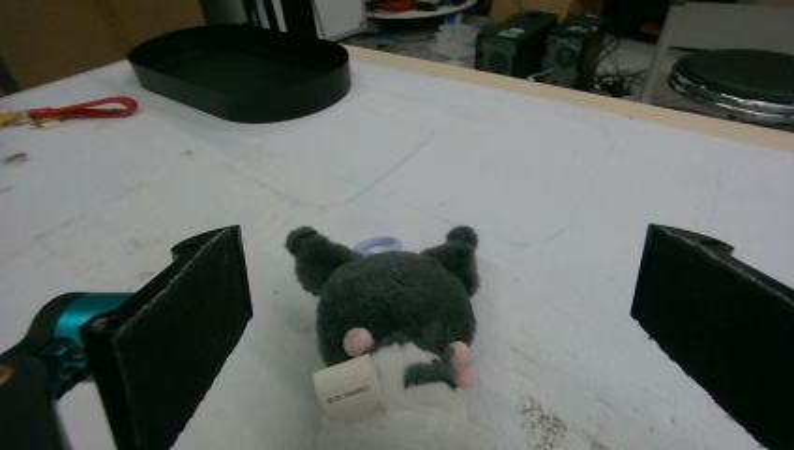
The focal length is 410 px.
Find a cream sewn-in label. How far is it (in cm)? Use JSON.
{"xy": [345, 381], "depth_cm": 11.7}
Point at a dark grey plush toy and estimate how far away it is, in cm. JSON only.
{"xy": [396, 295], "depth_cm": 14.8}
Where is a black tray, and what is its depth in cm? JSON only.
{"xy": [251, 74], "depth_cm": 47.1}
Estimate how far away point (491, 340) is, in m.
0.188
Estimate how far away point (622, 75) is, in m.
1.781
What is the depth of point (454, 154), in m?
0.314
